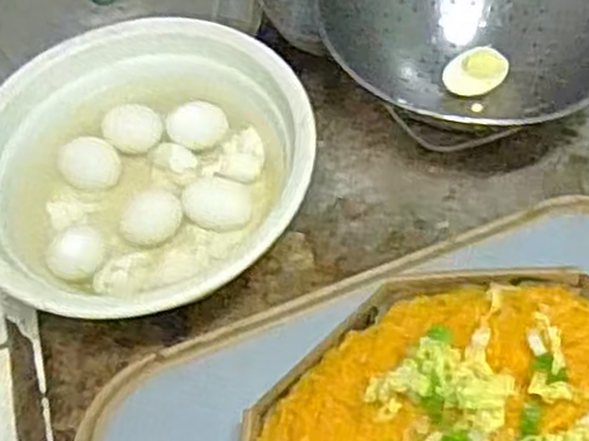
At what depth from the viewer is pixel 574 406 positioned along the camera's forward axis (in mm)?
492

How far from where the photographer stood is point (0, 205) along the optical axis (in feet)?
1.992

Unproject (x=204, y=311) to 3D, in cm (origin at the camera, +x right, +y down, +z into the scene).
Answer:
(-6.6, 6.7, 62.0)

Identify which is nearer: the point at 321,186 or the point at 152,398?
the point at 152,398

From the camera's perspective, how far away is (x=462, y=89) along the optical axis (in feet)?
2.196

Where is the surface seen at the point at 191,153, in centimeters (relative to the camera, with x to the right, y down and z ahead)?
(-8.1, -5.3, 65.5)

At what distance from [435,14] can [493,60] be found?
67 mm

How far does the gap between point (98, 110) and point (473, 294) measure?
328mm

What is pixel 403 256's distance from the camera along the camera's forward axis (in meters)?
0.625

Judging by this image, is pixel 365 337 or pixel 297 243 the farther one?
pixel 297 243

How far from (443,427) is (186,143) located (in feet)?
1.014

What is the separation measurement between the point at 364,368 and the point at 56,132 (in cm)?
30.4

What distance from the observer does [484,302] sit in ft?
1.773

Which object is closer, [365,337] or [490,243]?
[365,337]

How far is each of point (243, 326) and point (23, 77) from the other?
25.2cm

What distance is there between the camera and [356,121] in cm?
69.4

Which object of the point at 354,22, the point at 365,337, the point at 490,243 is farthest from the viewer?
the point at 354,22

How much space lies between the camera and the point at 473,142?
25.99 inches

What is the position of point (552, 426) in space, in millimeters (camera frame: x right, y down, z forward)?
(153, 122, 489)

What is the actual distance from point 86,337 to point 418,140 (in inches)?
11.82

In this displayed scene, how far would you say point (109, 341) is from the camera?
24.42 inches

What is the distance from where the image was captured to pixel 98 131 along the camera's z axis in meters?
0.664

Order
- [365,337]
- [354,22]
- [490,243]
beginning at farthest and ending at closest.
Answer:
1. [354,22]
2. [490,243]
3. [365,337]
